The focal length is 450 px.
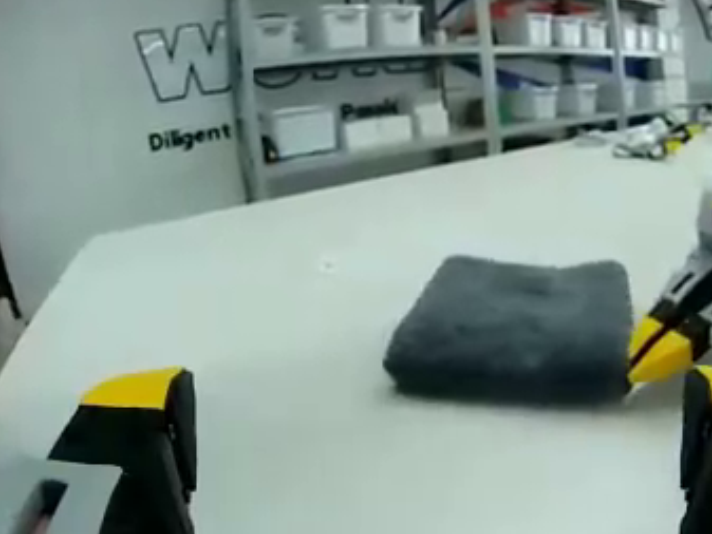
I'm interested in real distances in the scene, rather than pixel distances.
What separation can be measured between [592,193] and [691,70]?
528.2 centimetres

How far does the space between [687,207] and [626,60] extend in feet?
14.336

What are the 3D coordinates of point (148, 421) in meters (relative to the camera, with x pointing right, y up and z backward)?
(-0.048, -0.037, -0.091)

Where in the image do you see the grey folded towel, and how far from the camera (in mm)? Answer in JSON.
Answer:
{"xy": [514, 328], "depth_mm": 336}

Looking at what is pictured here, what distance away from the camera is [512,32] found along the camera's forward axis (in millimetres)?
2941

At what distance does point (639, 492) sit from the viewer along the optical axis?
0.204 metres

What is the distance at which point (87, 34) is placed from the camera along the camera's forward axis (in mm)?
2183

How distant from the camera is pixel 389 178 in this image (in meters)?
1.284

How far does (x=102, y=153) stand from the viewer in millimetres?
2465

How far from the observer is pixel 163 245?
88.3 cm

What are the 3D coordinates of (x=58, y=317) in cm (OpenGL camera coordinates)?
(-45.2, -10.0, -56.8)

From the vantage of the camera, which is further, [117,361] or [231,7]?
[231,7]

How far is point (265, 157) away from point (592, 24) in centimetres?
294.9

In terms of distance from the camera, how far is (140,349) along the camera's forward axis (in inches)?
18.61

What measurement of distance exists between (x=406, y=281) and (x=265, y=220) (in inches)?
20.17

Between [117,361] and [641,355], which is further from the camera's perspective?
[117,361]

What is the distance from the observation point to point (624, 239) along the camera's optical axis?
57.0 centimetres

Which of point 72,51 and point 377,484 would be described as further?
point 72,51
